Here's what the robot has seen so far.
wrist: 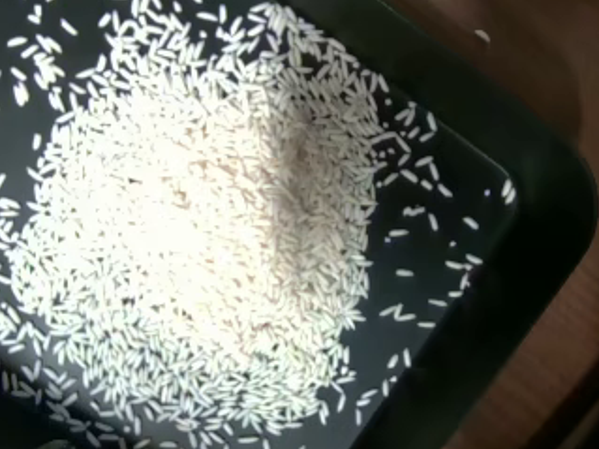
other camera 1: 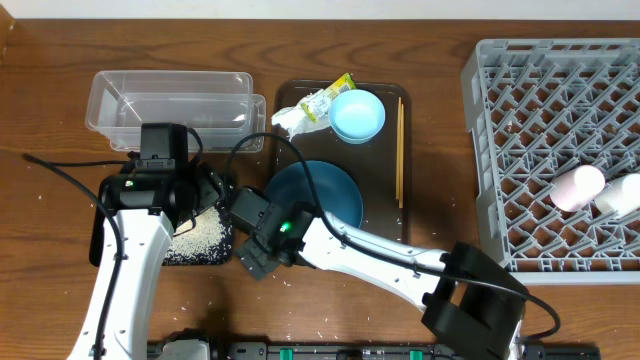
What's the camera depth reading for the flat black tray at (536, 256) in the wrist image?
about 206 mm
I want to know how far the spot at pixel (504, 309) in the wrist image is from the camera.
about 206 mm
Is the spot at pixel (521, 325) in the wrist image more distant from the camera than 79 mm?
yes
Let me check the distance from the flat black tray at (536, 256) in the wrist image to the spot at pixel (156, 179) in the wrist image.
about 133 mm
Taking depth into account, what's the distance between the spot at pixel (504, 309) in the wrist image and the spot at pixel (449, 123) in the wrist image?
about 67 mm
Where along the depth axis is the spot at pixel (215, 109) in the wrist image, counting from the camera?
about 209 mm
